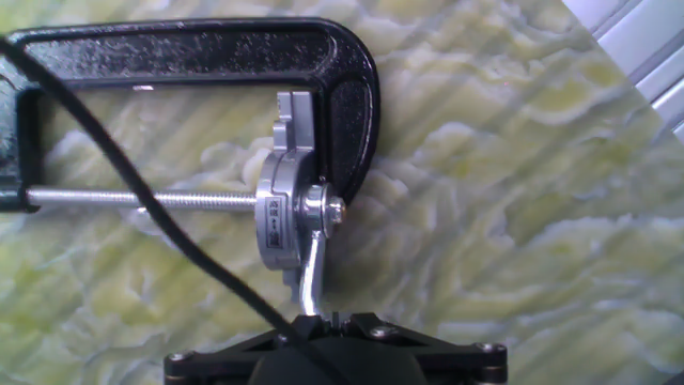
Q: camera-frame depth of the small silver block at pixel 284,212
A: 0.269 m
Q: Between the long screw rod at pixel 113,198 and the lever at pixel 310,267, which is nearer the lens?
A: the lever
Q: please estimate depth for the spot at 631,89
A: 0.319 m
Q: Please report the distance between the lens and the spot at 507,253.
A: 0.350 m
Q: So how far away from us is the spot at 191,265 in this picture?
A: 0.379 m
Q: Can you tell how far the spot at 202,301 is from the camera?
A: 0.385 m
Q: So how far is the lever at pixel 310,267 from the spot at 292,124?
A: 0.095 m
